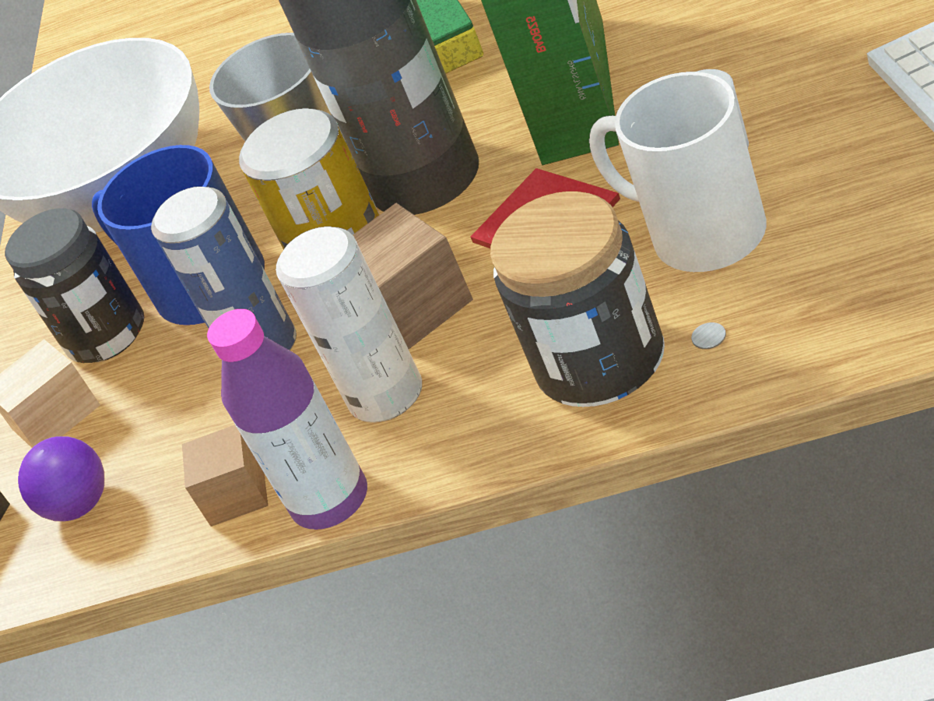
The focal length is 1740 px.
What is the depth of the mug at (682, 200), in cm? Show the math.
Real size ≈ 12.8 cm
Edges: (651, 82), (701, 271)
Size in the image = √((701 - 651)² + (271 - 82)²) = 196 px
Distance = focal length × real size / size in the image = 1740 × 12.8 / 196 = 113.6 cm
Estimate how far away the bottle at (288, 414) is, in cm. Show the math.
Real size ≈ 5.3 cm
Edges: (244, 440), (321, 395)
Size in the image = √((321 - 244)² + (440 - 395)²) = 89 px
Distance = focal length × real size / size in the image = 1740 × 5.3 / 89 = 103.6 cm
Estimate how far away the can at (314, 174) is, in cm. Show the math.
Real size ≈ 7.2 cm
Edges: (258, 201), (352, 157)
Size in the image = √((352 - 258)² + (201 - 157)²) = 104 px
Distance = focal length × real size / size in the image = 1740 × 7.2 / 104 = 120.5 cm
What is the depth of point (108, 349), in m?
1.272
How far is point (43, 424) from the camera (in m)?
1.227
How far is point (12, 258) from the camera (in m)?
1.228
